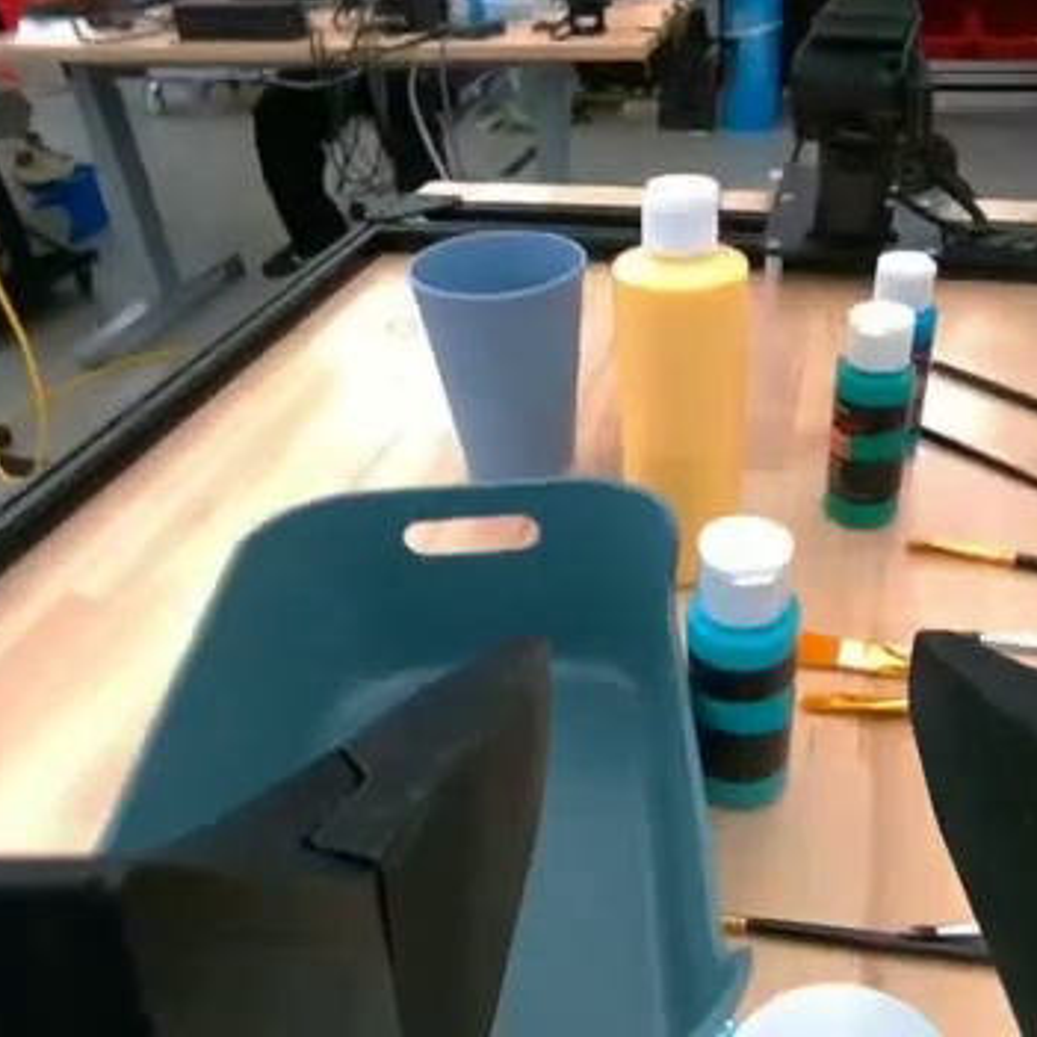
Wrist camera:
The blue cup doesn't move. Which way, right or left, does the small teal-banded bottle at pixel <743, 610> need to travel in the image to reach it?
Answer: left
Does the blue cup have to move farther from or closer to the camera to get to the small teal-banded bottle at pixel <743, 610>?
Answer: closer
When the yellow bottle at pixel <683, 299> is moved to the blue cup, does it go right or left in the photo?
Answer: left
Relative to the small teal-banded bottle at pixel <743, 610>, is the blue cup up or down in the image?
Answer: up
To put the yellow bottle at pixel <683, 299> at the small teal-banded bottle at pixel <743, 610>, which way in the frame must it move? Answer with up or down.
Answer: down
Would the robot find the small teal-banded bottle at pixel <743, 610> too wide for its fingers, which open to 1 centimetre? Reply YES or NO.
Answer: YES
